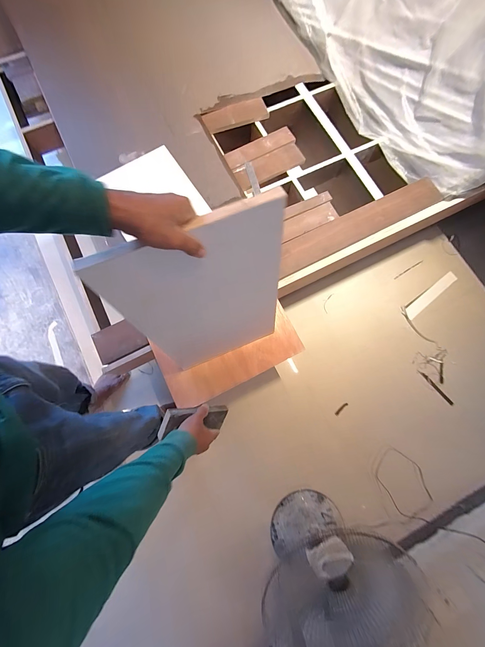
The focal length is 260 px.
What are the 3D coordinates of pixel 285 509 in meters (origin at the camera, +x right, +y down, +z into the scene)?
(0.170, 0.744, 1.037)

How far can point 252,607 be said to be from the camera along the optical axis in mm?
1027

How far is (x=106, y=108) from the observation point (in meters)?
1.58

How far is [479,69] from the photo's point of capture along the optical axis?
0.81m

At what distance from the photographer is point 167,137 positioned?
168.0 cm

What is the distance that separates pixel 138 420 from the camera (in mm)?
685

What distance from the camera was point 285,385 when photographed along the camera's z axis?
118.4 cm

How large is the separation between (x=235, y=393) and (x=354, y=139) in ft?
4.16

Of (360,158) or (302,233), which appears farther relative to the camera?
(360,158)

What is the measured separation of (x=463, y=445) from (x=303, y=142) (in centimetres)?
150.6

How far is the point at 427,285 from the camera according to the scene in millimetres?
1267

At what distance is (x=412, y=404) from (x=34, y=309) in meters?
1.80

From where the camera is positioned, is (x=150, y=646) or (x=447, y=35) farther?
(x=150, y=646)

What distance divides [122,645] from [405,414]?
1596mm

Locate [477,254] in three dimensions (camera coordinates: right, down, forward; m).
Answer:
(1.293, -0.379, 1.429)

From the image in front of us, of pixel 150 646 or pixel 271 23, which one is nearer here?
pixel 150 646

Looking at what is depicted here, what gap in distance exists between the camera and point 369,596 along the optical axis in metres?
0.60

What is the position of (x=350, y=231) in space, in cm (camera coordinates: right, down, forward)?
(41.7, -35.3, 100.0)

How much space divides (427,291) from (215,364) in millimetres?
1104

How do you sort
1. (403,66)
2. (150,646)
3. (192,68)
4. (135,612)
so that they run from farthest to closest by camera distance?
(192,68) → (135,612) → (150,646) → (403,66)

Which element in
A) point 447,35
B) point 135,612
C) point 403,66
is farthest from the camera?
point 135,612

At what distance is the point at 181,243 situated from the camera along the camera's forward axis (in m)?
0.36

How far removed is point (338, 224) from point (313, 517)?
1155mm
